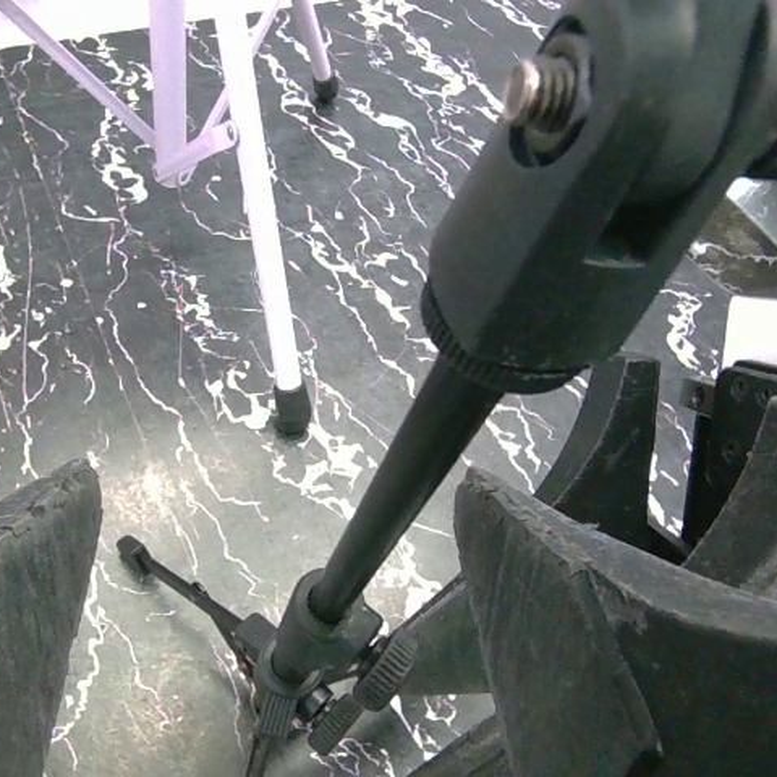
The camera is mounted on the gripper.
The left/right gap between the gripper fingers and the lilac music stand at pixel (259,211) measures ten millimetres left.
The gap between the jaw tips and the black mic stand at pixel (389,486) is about thirty-nine millimetres.
